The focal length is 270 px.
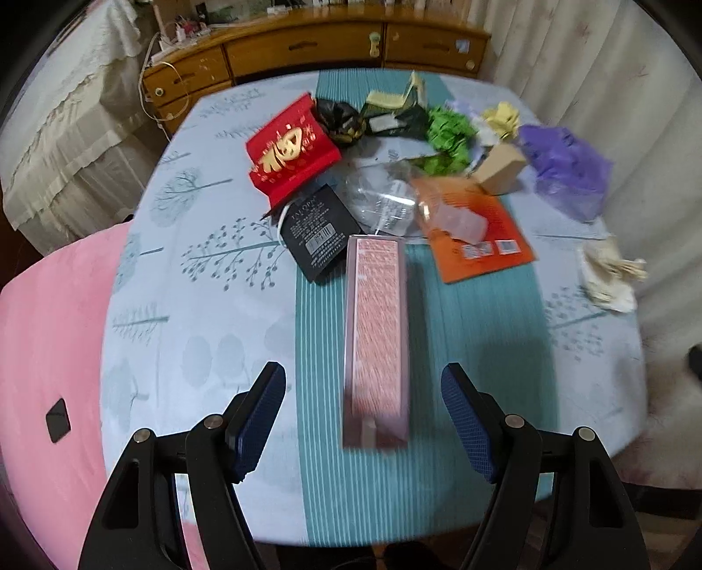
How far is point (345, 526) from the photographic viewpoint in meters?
0.154

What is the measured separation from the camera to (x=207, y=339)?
206 mm

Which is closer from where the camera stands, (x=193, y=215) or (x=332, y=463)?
(x=332, y=463)

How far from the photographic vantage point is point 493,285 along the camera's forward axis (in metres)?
0.225

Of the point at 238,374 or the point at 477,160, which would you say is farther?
the point at 477,160

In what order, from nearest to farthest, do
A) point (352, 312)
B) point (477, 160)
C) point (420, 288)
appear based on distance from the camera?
1. point (352, 312)
2. point (420, 288)
3. point (477, 160)

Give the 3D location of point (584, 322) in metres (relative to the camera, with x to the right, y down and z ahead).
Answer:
(0.238, 0.024, 0.212)

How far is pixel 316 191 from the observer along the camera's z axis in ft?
0.736

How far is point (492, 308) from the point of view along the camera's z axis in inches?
8.56

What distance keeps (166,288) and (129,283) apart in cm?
6.7

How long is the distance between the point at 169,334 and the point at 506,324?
309mm

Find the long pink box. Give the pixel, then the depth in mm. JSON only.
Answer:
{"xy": [377, 338], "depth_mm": 156}

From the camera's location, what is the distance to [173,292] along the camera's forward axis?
22.1 cm

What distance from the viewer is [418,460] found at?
174mm

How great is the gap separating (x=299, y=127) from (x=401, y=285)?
181 millimetres

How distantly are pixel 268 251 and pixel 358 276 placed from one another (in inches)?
4.30

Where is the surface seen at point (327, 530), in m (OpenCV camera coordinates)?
(-0.025, 0.181, 0.152)

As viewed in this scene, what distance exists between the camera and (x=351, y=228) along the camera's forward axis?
0.203m
